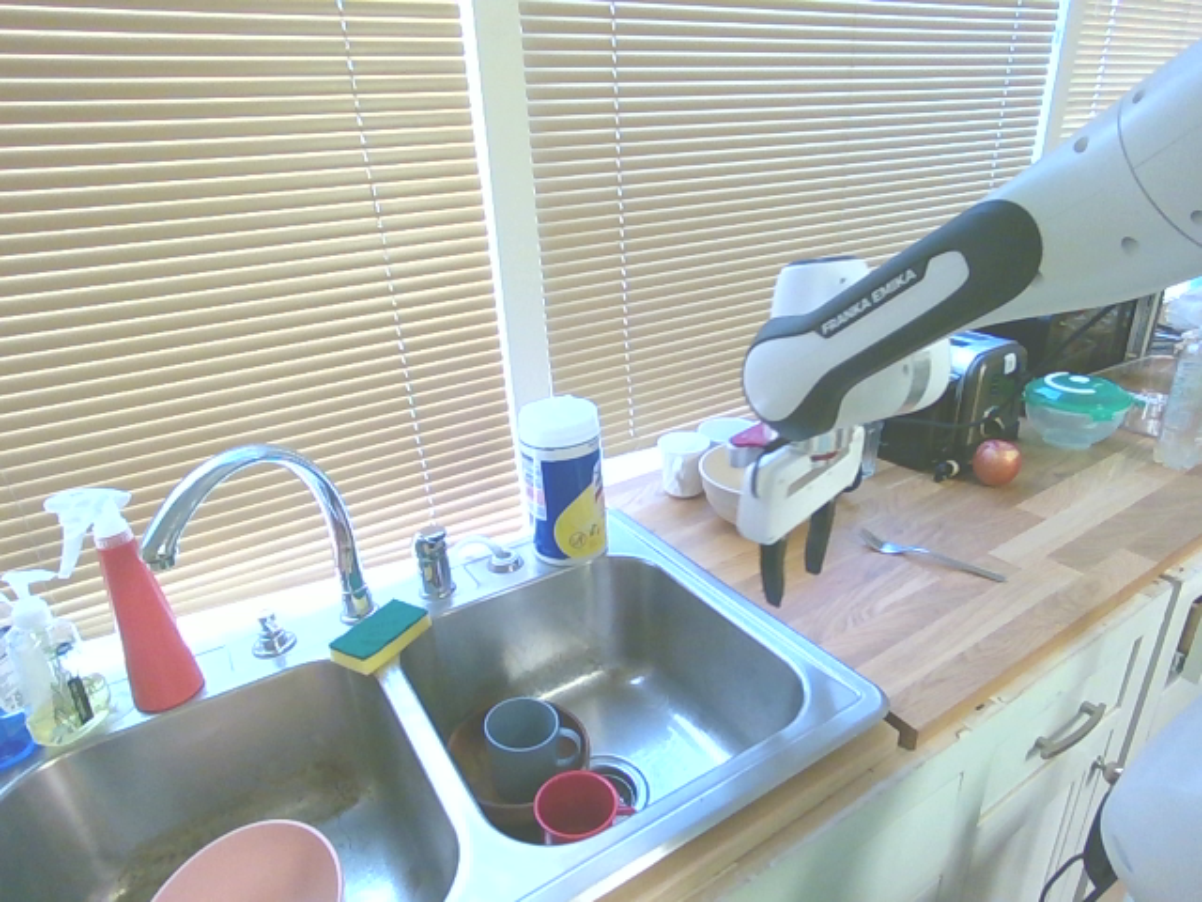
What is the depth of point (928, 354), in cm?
59.8
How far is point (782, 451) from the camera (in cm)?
70.4
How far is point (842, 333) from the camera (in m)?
0.524
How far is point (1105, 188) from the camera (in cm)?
39.5
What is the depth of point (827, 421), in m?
0.585
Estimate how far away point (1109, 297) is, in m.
0.433
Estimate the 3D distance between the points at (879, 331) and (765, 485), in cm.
22.6
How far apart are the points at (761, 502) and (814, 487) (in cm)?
8.3
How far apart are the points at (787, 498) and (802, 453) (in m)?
0.047
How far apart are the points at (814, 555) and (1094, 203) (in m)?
0.507
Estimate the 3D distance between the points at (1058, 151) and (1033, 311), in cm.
9.1
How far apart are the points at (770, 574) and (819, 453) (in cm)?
13.8
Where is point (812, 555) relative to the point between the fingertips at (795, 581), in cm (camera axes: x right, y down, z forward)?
2.6, -2.6, 2.4
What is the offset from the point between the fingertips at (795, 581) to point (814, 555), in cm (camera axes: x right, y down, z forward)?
2.7, -2.6, 2.2
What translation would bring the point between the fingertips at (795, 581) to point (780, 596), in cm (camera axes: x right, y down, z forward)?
-2.6, 0.9, -4.0
